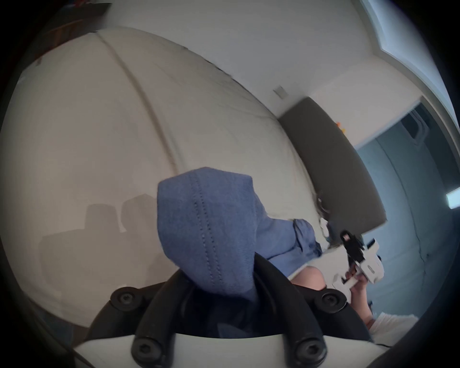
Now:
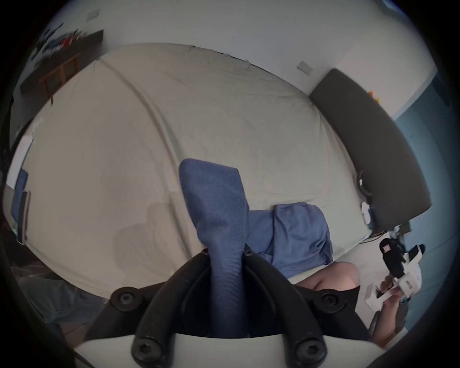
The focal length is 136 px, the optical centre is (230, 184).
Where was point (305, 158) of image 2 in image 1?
[278, 176]
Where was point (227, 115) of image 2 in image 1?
[218, 126]
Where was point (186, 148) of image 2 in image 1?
[183, 150]
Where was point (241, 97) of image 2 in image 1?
[228, 110]
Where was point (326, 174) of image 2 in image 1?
[293, 191]
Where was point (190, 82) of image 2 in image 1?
[184, 83]
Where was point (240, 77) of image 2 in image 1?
[226, 90]
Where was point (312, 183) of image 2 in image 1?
[283, 198]
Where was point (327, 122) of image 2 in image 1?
[291, 145]
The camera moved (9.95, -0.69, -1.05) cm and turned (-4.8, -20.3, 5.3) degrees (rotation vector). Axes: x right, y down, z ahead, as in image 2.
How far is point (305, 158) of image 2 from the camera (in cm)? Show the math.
In image 1: (278, 176)
Lens distortion: too large to triangulate
Depth ~ 48.7 cm
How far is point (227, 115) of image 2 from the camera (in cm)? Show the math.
In image 1: (218, 126)
Lens distortion: too large to triangulate
Depth ~ 41.6 cm
